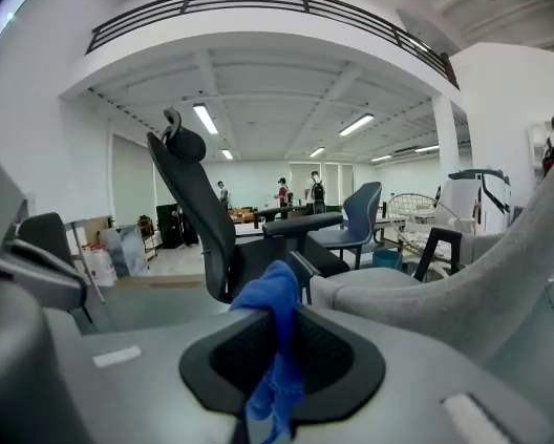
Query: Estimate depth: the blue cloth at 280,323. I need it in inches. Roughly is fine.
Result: 4 in from the camera.
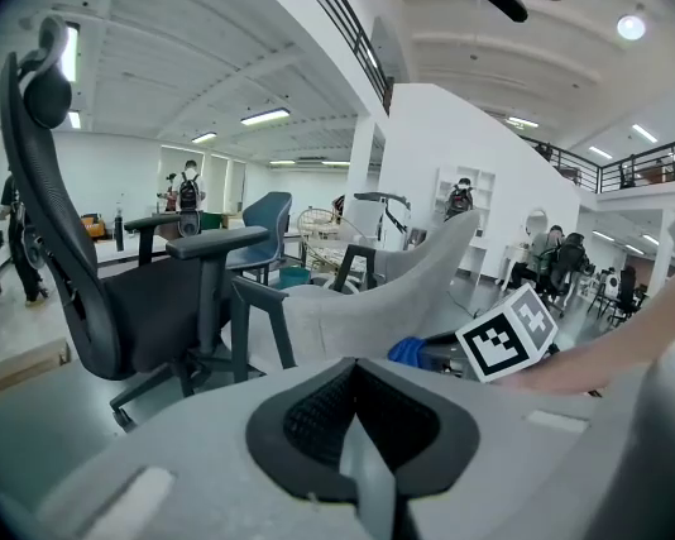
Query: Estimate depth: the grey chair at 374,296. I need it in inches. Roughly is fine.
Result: 9 in from the camera.
